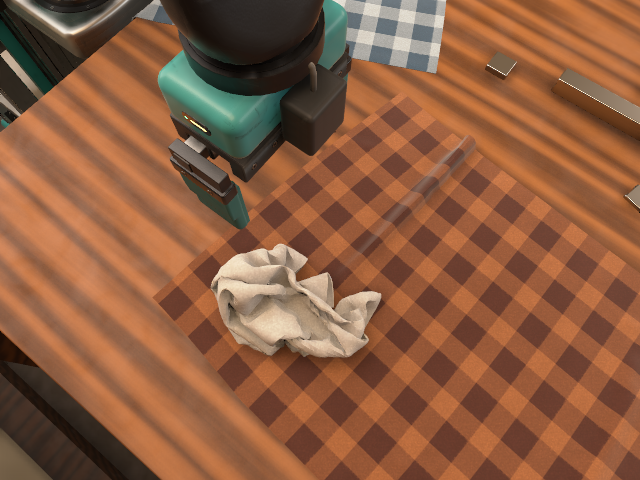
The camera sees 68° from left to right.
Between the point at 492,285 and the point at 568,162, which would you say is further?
the point at 568,162

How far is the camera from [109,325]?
19.92 inches

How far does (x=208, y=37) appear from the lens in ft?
0.630

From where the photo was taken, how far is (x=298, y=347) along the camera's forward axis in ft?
1.540

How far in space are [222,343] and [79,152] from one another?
0.975 ft

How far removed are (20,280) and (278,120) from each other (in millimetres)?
422

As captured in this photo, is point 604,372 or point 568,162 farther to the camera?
point 568,162

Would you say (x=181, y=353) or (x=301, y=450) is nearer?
(x=301, y=450)

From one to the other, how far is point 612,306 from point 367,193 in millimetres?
294

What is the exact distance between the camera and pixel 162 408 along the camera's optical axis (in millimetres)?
477

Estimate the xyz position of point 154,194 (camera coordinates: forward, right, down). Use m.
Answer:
(0.561, -0.194, -0.053)

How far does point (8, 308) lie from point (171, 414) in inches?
8.42

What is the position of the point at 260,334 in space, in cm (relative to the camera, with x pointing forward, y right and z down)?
(46.3, -5.8, 9.2)

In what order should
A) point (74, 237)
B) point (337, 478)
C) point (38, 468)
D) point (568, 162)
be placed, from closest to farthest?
point (337, 478), point (74, 237), point (568, 162), point (38, 468)

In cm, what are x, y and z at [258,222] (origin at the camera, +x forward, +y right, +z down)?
(54.9, -7.1, -2.0)

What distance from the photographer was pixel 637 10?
67.1 centimetres

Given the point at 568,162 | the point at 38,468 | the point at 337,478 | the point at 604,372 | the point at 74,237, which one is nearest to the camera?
the point at 337,478

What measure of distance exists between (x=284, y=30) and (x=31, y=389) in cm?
132.3

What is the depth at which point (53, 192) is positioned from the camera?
56.0cm

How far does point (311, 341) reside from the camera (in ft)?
1.536

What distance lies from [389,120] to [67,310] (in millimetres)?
432

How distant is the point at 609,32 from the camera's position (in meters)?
0.656

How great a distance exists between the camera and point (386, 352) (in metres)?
0.499
